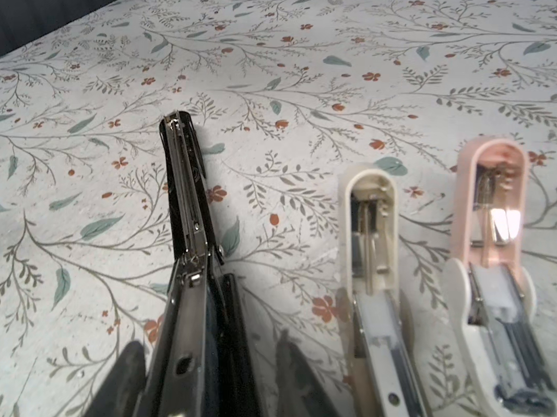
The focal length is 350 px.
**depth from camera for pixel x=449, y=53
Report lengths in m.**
I'd say 0.373 m.

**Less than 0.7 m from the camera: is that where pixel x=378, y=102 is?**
Yes

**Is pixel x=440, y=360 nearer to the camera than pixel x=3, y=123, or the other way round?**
Pixel x=440, y=360.

